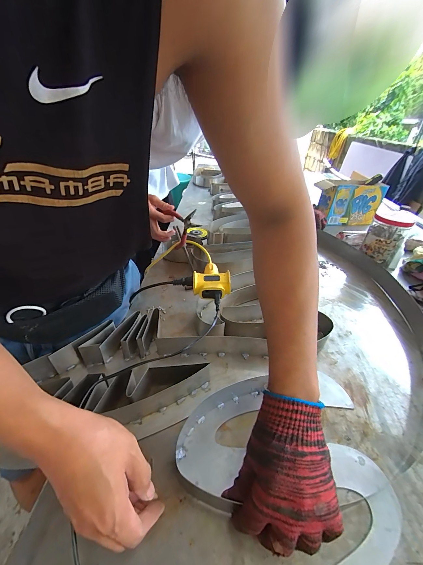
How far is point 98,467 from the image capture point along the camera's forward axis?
20.9 cm

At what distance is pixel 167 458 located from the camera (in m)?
0.32

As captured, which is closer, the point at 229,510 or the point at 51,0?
the point at 51,0

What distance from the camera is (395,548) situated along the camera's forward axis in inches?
10.59

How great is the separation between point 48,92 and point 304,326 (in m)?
0.31

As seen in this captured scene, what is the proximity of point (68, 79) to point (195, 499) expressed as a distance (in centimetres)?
43.1

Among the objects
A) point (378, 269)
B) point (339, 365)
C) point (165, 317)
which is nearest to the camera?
point (339, 365)

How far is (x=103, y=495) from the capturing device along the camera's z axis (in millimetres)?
205

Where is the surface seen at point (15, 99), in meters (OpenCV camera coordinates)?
(-0.126, -0.117, 0.151)

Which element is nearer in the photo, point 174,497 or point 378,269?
point 174,497

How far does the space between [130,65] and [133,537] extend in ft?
1.31

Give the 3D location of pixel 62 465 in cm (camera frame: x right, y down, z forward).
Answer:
(-13.2, 16.2, 20.8)

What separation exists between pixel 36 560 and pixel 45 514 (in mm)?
36

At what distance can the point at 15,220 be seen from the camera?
226mm

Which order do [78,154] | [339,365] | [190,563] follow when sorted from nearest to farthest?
[78,154], [190,563], [339,365]

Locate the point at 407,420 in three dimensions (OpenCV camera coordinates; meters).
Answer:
(0.320, 0.225, 0.384)

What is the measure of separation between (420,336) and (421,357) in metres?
0.05

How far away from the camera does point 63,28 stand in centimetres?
14.2

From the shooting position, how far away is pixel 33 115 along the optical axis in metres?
0.16

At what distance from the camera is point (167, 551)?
0.847 feet

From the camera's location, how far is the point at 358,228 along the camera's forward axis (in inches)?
40.13

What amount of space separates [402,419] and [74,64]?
59.1cm

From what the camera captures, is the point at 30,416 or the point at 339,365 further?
the point at 339,365
